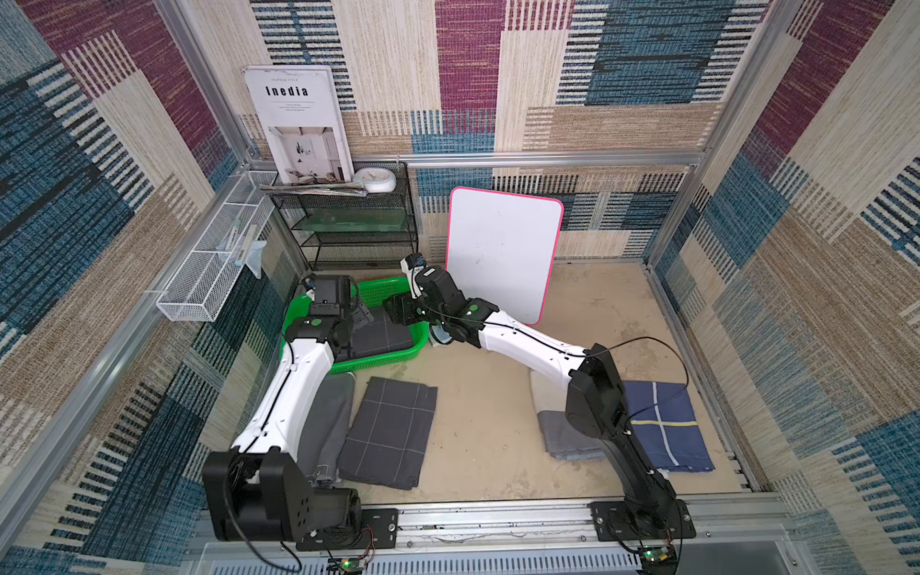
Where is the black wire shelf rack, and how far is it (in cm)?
(375, 229), 95.3 cm
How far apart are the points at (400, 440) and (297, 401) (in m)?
0.438
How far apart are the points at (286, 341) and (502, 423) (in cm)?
55.9
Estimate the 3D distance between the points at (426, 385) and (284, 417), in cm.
51.7
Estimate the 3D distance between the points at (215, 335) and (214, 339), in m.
0.010
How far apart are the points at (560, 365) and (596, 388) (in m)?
0.076
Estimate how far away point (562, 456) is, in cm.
82.5
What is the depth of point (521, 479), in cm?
81.0
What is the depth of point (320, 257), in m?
1.139
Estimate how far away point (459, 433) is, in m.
0.877
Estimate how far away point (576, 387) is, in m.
0.524
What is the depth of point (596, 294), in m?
1.154
